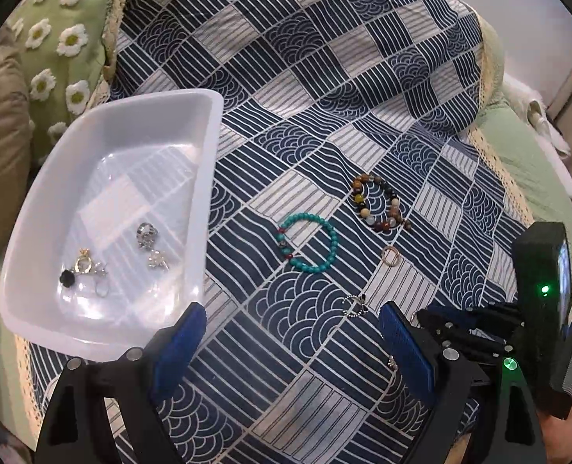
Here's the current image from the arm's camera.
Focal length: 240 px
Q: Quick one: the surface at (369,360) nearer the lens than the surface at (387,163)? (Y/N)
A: Y
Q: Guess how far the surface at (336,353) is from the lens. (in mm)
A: 181
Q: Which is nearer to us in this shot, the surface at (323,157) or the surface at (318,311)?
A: surface at (318,311)
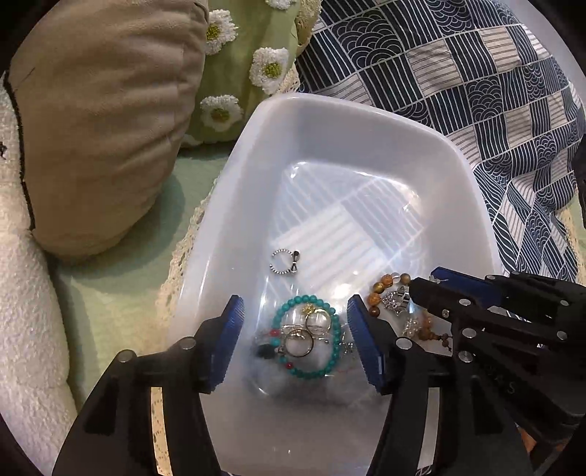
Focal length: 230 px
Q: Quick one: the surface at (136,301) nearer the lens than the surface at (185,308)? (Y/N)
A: N
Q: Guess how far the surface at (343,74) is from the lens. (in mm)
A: 218
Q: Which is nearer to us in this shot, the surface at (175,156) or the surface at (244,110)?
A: surface at (175,156)
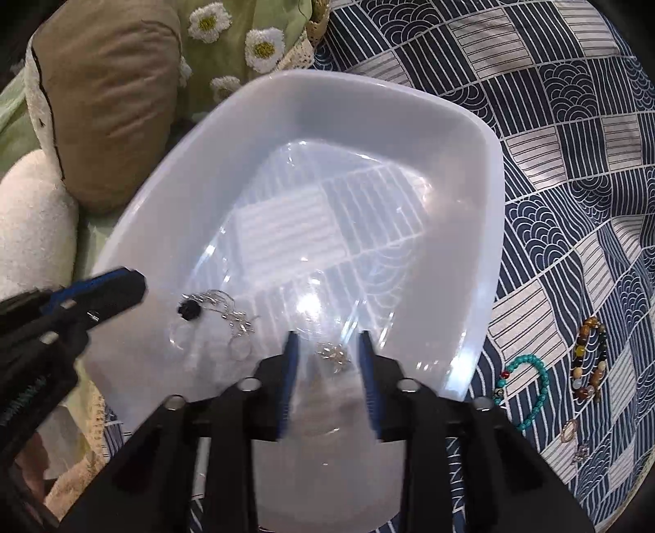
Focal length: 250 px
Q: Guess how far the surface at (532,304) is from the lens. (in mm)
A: 153
